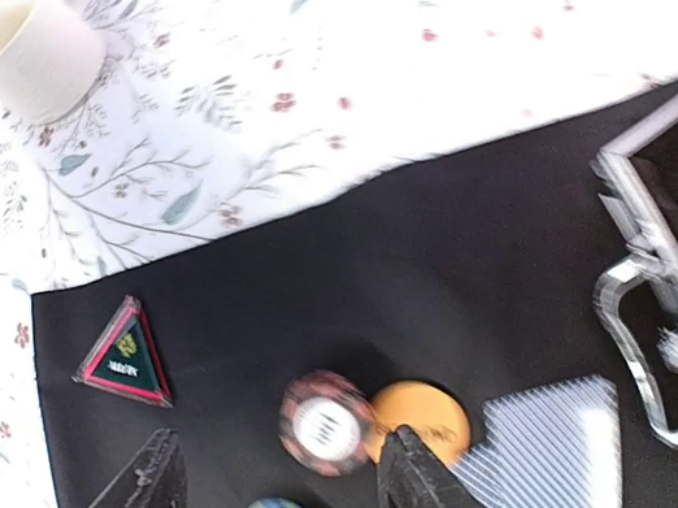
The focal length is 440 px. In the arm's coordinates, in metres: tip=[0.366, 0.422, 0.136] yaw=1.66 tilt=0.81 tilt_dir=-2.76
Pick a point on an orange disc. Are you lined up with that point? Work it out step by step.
Orange disc: at (411, 403)
Spot straight below the gripper: (346, 409)
Offset right in the picture ≈ 0.029 m
Offset up in the picture ≈ -0.002 m
Picture right, in the arm's axes = (cos(yaw), sin(yaw)) = (cos(1.66), sin(1.66)) = (-0.089, 0.996)
Picture up, in the arm's axes = (-sin(yaw), cos(yaw)) = (-0.996, -0.089)
Move = offset right × picture right + offset up × picture up = 0.029 × (-0.089, 0.996) + (-0.002) × (-0.996, -0.089) = (-0.001, 0.029) m
Target = tip + move = (0.366, 0.422) + (-0.001, 0.029) = (0.365, 0.451) m
Distance to move = √((-0.001)² + 0.029²) = 0.029 m
Lined up (within 0.02 m)? 0.029 ≥ 0.02, so no
